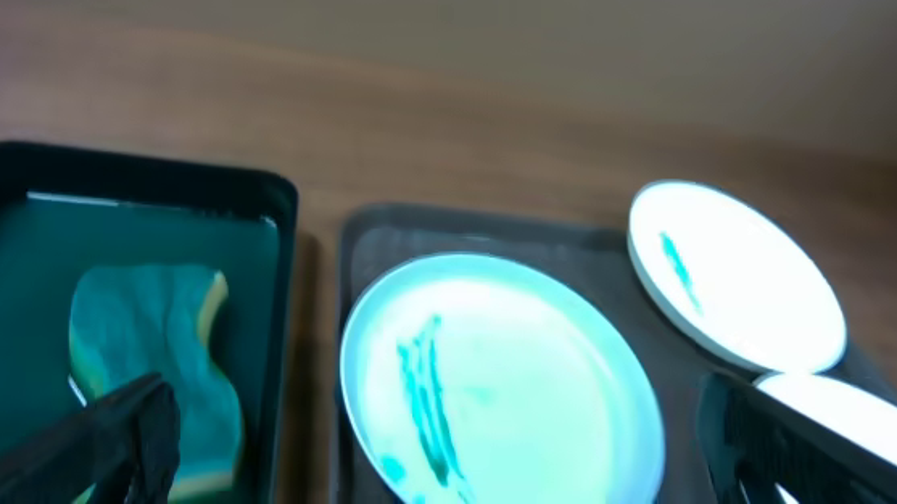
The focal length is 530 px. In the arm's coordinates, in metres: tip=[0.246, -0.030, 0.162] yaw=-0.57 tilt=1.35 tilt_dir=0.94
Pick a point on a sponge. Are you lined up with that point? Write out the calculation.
Sponge: pixel (142, 316)
Spot straight below the gripper: below the picture
Offset right in the picture ≈ -0.109 m
Offset up in the picture ≈ 0.111 m
Picture right, in the arm's axes = (cos(yaw), sin(yaw)) = (cos(-0.57), sin(-0.57)) = (0.842, -0.540)
Picture up, in the arm's axes = (-sin(yaw), cos(yaw)) = (0.540, 0.842)
Move = offset right · picture right + offset up · picture up = -0.109 · (0.842, -0.540) + 0.111 · (0.540, 0.842) = (-0.032, 0.152) m
New position = tip + move = (0.246, -0.030) + (-0.032, 0.152) = (0.214, 0.122) m
Length of the move = √((-0.032)² + 0.152²) = 0.155 m
Lined up (within 0.02 m)? 0.155 ≥ 0.02, so no
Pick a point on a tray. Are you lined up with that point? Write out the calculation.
Tray: pixel (393, 232)
Spot straight below the gripper: below the picture
Offset right in the picture ≈ 0.013 m
Offset up in the picture ≈ 0.241 m
Picture right, in the arm's axes = (cos(yaw), sin(yaw)) = (cos(-0.57), sin(-0.57)) = (0.842, -0.540)
Picture up, in the arm's axes = (-sin(yaw), cos(yaw)) = (0.540, 0.842)
Move = offset right · picture right + offset up · picture up = 0.013 · (0.842, -0.540) + 0.241 · (0.540, 0.842) = (0.141, 0.196) m
New position = tip + move = (0.246, -0.030) + (0.141, 0.196) = (0.387, 0.166) m
Length of the move = √(0.141² + 0.196²) = 0.241 m
Lined up (within 0.02 m)? 0.241 ≥ 0.02, so no
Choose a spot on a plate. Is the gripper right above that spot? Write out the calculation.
Plate: pixel (736, 285)
Spot straight below the gripper: below the picture
Offset right in the picture ≈ 0.309 m
Offset up in the picture ≈ 0.252 m
Picture right, in the arm's axes = (cos(yaw), sin(yaw)) = (cos(-0.57), sin(-0.57)) = (0.842, -0.540)
Picture up, in the arm's axes = (-sin(yaw), cos(yaw)) = (0.540, 0.842)
Move = offset right · picture right + offset up · picture up = 0.309 · (0.842, -0.540) + 0.252 · (0.540, 0.842) = (0.396, 0.045) m
New position = tip + move = (0.246, -0.030) + (0.396, 0.045) = (0.642, 0.015) m
Length of the move = √(0.396² + 0.045²) = 0.399 m
Lined up (within 0.02 m)? 0.399 ≥ 0.02, so no
